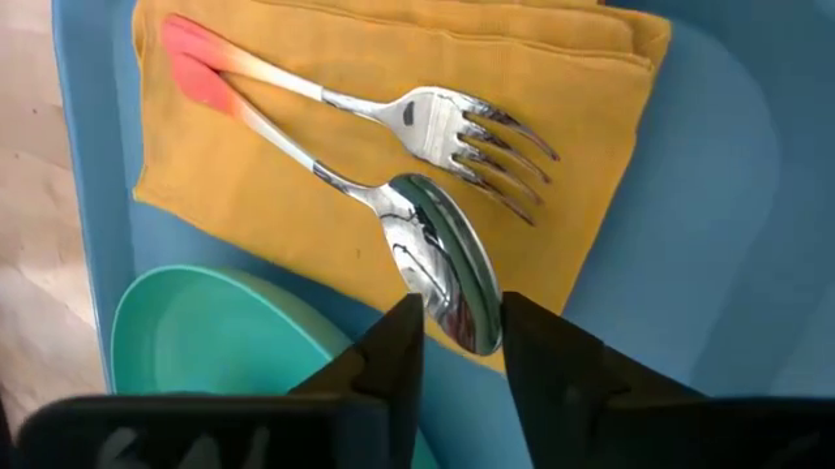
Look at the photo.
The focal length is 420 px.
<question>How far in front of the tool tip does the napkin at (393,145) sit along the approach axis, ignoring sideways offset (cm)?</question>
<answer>5.1</answer>
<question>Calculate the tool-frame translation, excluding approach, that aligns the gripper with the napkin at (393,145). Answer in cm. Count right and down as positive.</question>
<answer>-2.0, -3.5</answer>
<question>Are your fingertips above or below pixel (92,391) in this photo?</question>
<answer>above</answer>
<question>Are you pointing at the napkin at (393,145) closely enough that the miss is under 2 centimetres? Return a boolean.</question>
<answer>false</answer>
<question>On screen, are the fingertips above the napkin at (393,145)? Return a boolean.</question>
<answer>false</answer>
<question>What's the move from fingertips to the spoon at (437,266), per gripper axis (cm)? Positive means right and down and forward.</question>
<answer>-0.6, -1.0, +0.4</answer>
